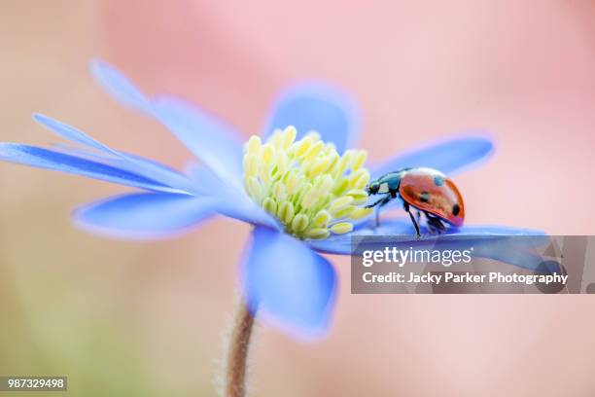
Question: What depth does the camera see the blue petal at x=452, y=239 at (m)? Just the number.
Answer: 0.074

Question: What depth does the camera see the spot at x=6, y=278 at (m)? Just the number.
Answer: 0.117

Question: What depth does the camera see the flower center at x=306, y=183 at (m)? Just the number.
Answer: 0.079

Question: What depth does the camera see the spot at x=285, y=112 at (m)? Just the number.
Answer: 0.096

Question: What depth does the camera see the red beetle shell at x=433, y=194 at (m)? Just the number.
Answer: 0.076

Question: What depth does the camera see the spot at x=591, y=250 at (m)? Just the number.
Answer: 0.099

